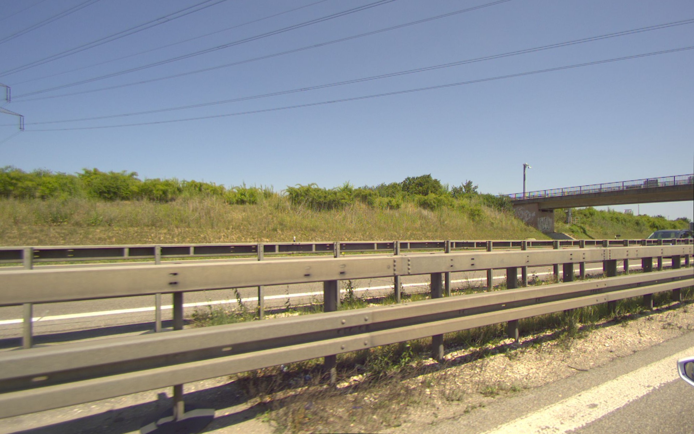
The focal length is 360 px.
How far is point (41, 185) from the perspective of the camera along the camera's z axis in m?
24.5

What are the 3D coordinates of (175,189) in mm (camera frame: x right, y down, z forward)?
(-14651, -2429, 30026)

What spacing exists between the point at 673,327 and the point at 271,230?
2683cm

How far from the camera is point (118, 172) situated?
2929 centimetres

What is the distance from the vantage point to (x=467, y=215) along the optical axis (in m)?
46.3

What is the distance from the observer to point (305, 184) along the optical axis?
1462 inches

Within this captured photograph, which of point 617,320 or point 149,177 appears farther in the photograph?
point 149,177

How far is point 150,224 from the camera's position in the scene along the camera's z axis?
83.1 ft

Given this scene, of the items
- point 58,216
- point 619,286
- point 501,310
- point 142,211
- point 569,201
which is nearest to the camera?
point 501,310

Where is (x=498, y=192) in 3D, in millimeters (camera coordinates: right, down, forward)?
(22582, -4011, 53998)

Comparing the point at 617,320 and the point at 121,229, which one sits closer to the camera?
the point at 617,320

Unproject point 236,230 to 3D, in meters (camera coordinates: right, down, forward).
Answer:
(-8.91, 0.80, 28.16)

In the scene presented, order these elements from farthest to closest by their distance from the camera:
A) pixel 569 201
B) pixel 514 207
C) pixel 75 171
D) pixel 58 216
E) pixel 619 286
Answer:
1. pixel 514 207
2. pixel 569 201
3. pixel 75 171
4. pixel 58 216
5. pixel 619 286

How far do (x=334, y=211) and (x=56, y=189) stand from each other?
22169 millimetres

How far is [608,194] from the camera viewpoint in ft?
146

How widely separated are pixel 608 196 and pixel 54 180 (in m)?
57.5

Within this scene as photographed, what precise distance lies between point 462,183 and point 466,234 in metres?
35.1

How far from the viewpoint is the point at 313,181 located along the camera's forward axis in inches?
1457

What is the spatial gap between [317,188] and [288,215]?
5973 millimetres

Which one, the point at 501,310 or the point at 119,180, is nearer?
the point at 501,310

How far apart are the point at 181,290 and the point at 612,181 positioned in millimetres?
53263

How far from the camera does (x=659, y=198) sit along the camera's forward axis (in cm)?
4235

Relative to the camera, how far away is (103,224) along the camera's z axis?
23.9 m
